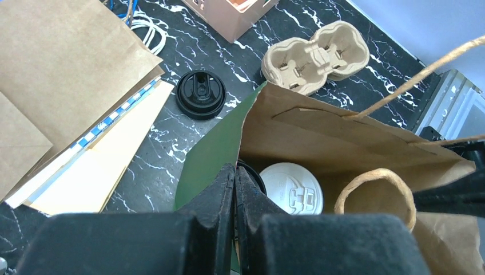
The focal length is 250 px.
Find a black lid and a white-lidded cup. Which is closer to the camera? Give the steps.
Black lid: pixel (201, 88), depth ≈ 42.8 cm
White-lidded cup: pixel (293, 189), depth ≈ 30.4 cm
Depths: 30.4 < 42.8
Answer: white-lidded cup
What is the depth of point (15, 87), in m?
0.36
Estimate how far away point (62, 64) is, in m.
0.38
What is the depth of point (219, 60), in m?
0.48
